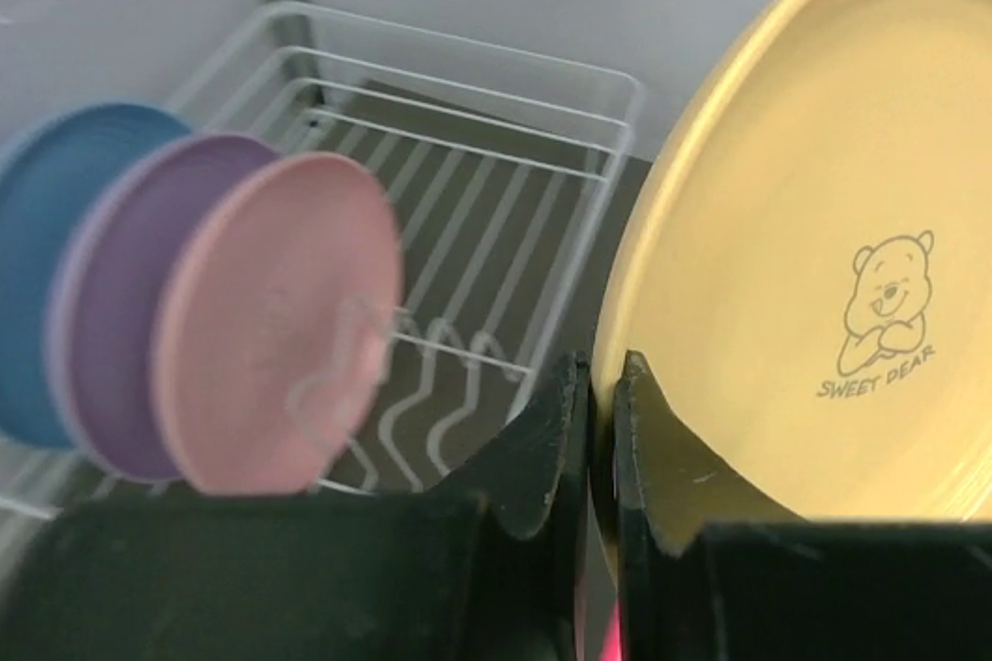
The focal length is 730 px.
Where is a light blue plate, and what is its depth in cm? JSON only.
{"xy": [53, 173], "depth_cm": 38.3}
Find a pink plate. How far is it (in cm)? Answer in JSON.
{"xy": [281, 293], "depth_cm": 41.1}
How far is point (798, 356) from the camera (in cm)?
18.4
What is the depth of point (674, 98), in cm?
59.4
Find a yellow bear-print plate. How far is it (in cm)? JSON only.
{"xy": [893, 270], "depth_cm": 19.1}
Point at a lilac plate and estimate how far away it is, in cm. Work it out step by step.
Pixel: (120, 257)
Edge pixels: (91, 456), (190, 140)
Apparent span = sqrt((190 - 91)^2 + (456 - 140)^2) = 331 px
Physical span: about 16.1 cm
Depth = focal length * physical span / apparent span = 730 * 16.1 / 331 = 35.5 cm
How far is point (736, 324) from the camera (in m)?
0.168
